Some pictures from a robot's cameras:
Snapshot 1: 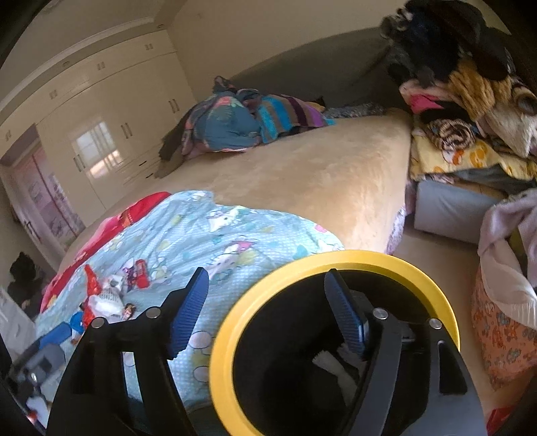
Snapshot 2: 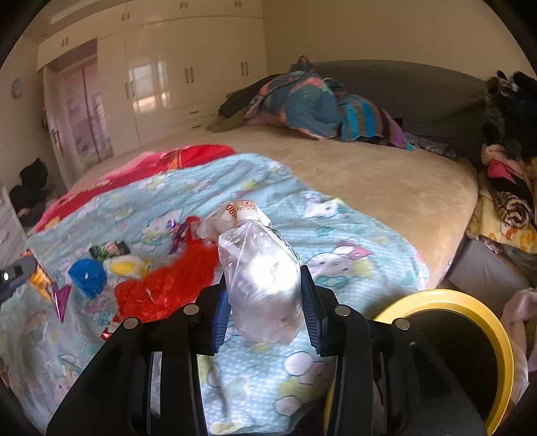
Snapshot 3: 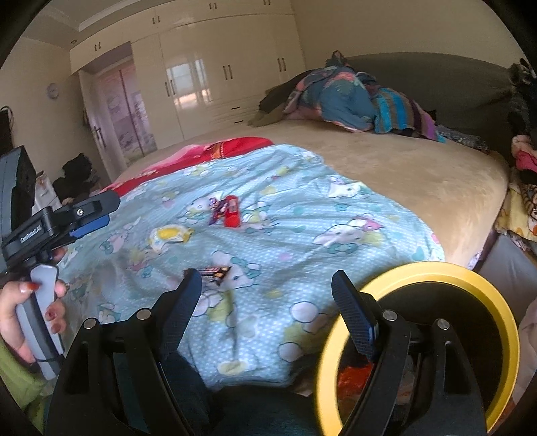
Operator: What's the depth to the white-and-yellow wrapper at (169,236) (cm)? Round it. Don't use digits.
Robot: Thirty-five centimetres.
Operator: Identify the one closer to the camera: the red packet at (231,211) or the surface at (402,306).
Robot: The surface at (402,306).
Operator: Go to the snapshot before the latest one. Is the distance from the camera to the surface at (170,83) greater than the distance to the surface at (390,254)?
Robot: Yes.
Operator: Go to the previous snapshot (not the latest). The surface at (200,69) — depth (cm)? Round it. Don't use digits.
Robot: Two hundred seven centimetres.
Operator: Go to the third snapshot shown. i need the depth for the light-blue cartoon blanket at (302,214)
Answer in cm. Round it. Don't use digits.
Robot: Thirty-seven centimetres.
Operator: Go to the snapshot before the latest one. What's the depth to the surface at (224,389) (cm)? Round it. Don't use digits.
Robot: Fourteen centimetres.
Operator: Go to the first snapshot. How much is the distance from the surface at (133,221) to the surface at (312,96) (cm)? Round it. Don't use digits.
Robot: One hundred forty-three centimetres.
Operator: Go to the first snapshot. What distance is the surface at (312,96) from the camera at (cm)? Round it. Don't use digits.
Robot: One hundred thirty-three centimetres.
